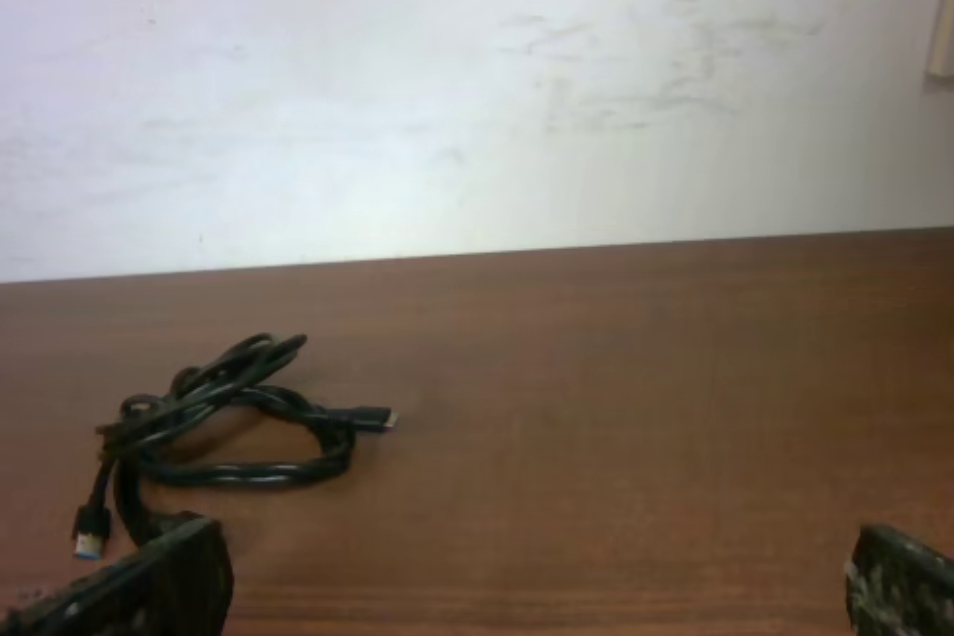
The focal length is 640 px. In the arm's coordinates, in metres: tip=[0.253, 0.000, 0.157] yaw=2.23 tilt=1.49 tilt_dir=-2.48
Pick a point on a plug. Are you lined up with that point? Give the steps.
Plug: at (92, 519)
Spot straight below the gripper: below the picture
Error right in the picture ~ -0.253 m
Error up in the picture ~ 0.173 m
Picture right, in the arm's axes = (cos(yaw), sin(yaw)) = (cos(2.23), sin(2.23)) = (-0.612, 0.790)
Picture up, in the arm's axes = (-sin(yaw), cos(yaw)) = (-0.790, -0.612)
Move = error right * picture right + error up * picture up = -0.253 * (-0.612, 0.790) + 0.173 * (-0.790, -0.612) = (0.018, -0.306) m
Goal = tip + move = (0.253, 0.000) + (0.018, -0.306) = (0.271, -0.306) m
Length of the move = sqrt(0.018**2 + (-0.306)**2) = 0.307 m
Lined up (within 0.02 m)? 0.307 >= 0.02, so no
